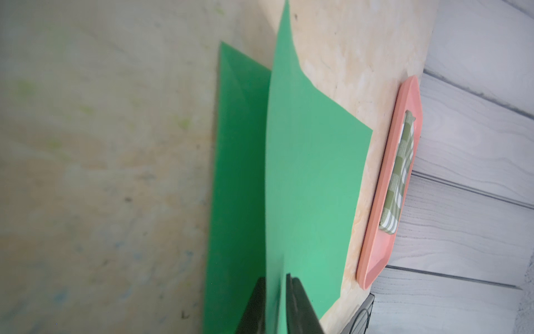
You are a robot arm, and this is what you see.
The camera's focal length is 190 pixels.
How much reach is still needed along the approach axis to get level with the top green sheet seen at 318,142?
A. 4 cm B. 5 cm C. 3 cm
B
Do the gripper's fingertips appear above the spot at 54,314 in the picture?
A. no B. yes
B
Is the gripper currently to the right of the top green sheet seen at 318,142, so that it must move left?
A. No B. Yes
A
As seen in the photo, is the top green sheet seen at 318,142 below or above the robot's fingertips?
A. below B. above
B
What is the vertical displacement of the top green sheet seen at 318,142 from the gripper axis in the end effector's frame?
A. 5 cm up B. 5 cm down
A
